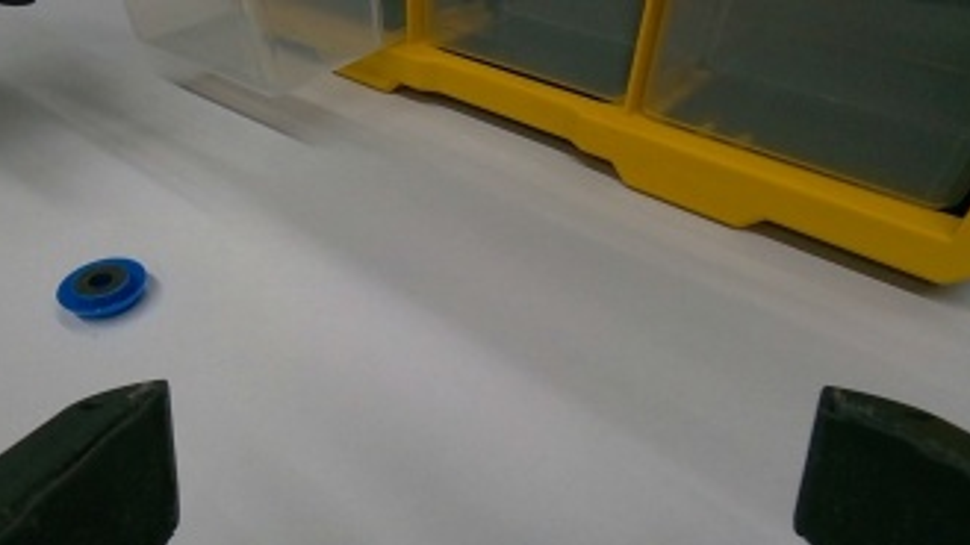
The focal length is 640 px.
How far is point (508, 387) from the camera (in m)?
0.19
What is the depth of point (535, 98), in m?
0.28
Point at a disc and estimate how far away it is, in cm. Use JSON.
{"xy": [104, 287], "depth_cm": 21.9}
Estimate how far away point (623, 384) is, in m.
0.19
